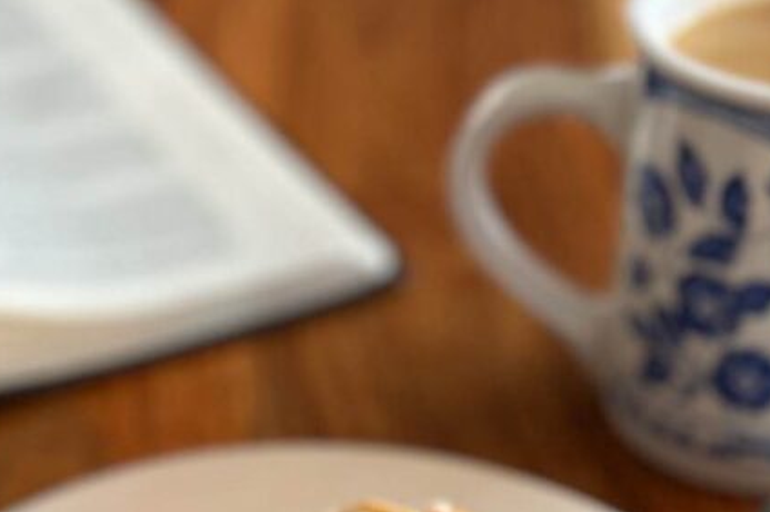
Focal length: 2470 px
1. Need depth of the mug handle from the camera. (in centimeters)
63.1 cm
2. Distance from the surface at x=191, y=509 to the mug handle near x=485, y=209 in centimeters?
12.2 cm
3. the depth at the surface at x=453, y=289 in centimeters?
68.5 cm
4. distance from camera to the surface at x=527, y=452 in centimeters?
62.5 cm
